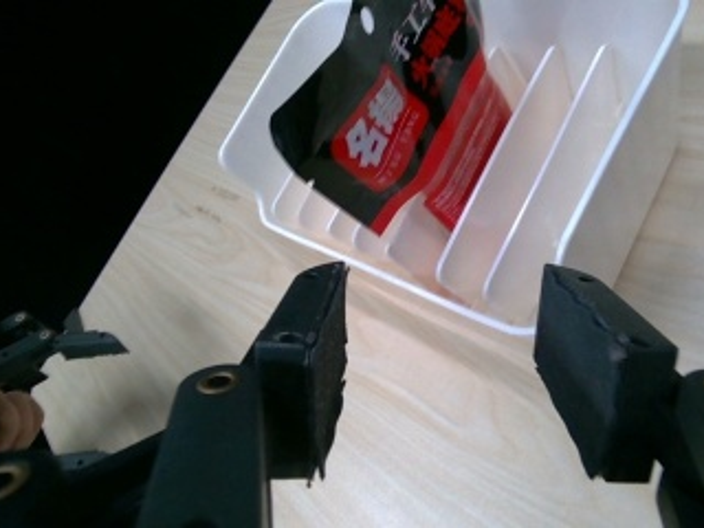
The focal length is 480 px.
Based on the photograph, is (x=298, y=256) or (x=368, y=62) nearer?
(x=368, y=62)

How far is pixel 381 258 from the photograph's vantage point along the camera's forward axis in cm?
25.5

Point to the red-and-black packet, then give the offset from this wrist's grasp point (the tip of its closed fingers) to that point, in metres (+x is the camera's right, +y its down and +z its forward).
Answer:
(397, 108), offset (-0.002, -0.065, 0.069)

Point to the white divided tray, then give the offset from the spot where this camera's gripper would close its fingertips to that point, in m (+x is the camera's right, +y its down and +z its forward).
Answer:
(634, 122), offset (0.076, -0.054, 0.041)

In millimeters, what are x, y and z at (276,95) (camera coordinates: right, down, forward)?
(-48, -107, 310)

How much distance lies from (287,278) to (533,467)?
0.714 ft

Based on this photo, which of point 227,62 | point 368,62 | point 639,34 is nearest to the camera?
point 368,62

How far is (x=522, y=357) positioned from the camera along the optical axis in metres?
0.23

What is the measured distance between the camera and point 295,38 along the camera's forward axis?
31.0 centimetres

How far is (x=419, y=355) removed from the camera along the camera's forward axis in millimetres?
270

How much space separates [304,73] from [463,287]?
0.607 ft

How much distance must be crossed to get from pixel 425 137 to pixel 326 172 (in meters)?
0.05

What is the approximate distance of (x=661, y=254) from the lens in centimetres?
21.1

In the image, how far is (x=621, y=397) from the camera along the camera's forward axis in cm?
6.7

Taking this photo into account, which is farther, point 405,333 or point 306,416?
point 405,333

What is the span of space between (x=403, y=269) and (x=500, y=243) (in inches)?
1.94

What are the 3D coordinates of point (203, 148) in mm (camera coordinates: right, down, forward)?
(-156, -123, 523)

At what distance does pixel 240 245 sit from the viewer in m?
0.42

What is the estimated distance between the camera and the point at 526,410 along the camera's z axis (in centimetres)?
22.3
